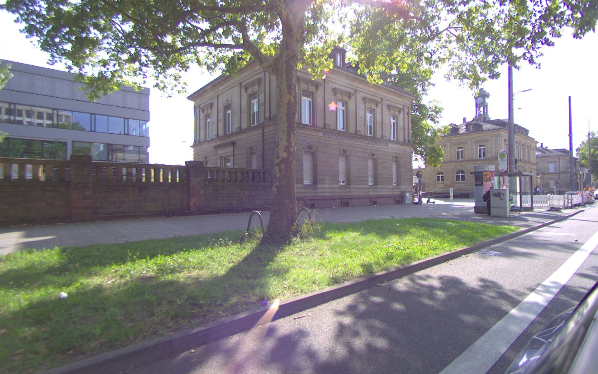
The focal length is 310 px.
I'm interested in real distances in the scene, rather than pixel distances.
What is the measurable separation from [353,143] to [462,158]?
121ft

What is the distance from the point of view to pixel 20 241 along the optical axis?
7920 mm

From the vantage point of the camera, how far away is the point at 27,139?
124 feet

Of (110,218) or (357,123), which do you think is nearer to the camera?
(110,218)

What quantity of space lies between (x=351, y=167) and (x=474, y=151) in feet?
121

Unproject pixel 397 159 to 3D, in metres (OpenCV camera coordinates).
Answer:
(9.00, -2.04, 27.25)

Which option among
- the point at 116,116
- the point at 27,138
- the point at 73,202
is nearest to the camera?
the point at 73,202

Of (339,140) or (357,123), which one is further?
(357,123)

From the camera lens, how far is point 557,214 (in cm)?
1689

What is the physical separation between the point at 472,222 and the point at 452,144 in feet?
150

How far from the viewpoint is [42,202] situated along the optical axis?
37.9 feet

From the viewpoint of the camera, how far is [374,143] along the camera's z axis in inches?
977

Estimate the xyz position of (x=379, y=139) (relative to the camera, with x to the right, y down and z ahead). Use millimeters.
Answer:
(6944, -3467, 25283)

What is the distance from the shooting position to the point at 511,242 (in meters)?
8.58

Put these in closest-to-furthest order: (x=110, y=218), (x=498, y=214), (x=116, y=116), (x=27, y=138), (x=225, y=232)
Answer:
(x=225, y=232) → (x=110, y=218) → (x=498, y=214) → (x=27, y=138) → (x=116, y=116)

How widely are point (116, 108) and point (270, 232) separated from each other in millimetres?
44603

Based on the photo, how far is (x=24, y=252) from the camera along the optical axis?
6344 mm

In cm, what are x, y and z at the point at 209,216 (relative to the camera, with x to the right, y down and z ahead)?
(-403, 148, 1450)

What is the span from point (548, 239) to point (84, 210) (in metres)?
16.1

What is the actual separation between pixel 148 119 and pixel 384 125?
3580 centimetres

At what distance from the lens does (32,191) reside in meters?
11.4

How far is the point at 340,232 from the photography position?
368 inches

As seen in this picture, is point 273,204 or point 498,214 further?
point 498,214
